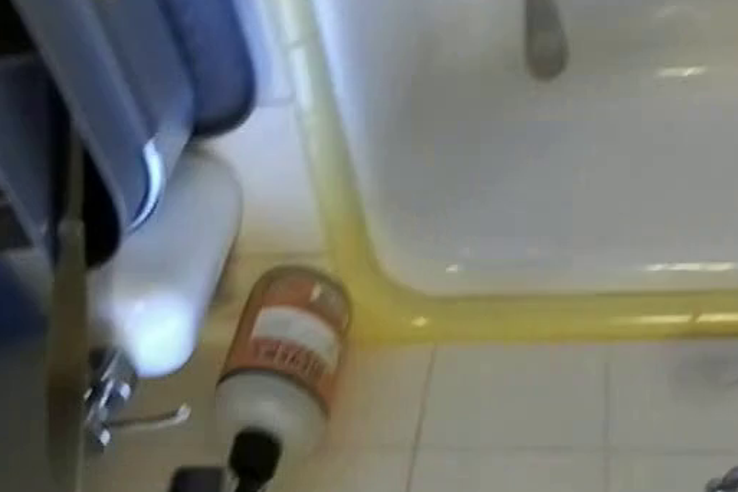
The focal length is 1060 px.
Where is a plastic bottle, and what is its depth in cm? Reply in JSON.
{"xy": [274, 402], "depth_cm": 59.0}
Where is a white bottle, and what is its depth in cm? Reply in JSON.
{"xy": [158, 279], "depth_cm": 54.4}
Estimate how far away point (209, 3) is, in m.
0.506
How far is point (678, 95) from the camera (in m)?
0.696
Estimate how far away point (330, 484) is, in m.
0.618
